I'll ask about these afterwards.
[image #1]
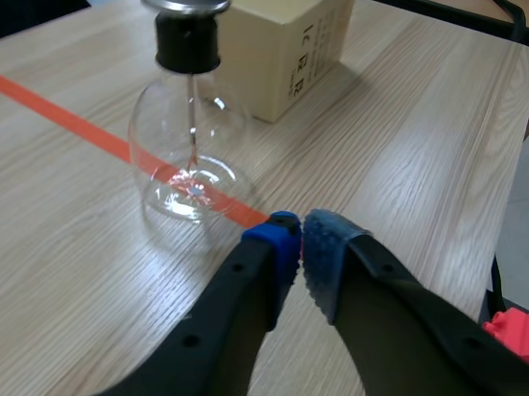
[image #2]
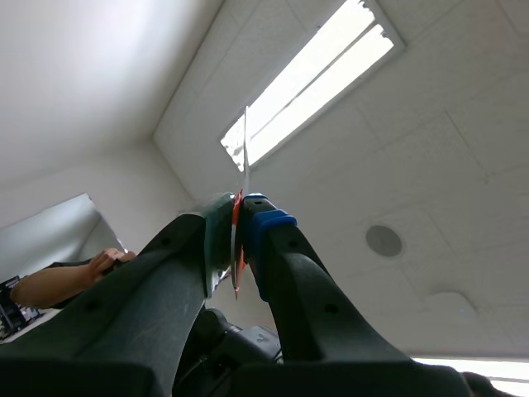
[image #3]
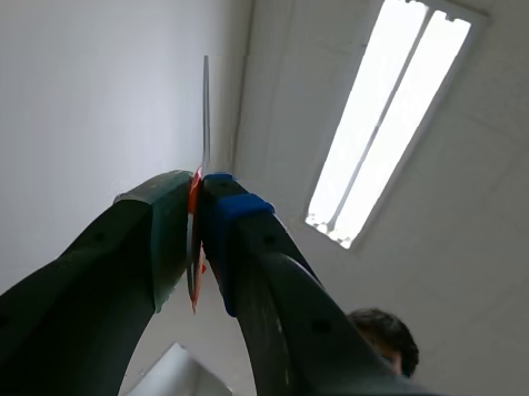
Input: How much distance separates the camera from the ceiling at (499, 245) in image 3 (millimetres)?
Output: Approx. 1566 millimetres.
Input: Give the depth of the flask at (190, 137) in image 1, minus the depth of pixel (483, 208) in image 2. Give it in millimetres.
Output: -1004 millimetres.
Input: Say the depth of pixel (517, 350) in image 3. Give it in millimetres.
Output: Approx. 1841 millimetres.
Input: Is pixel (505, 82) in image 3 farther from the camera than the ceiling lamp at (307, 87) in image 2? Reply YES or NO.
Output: NO.
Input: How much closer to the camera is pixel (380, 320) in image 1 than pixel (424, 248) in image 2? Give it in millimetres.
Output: 1420 millimetres.
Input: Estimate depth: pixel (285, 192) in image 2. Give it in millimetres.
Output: Approx. 1893 millimetres.
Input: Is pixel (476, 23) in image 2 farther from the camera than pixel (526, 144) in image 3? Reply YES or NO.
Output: NO.
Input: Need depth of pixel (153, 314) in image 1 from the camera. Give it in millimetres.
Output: Approx. 245 millimetres.
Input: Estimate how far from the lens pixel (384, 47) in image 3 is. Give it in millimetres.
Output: Approx. 1361 millimetres.
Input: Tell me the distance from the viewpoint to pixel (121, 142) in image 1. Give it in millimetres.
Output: Approx. 357 millimetres.
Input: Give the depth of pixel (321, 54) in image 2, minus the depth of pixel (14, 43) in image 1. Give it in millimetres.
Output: 913 millimetres.
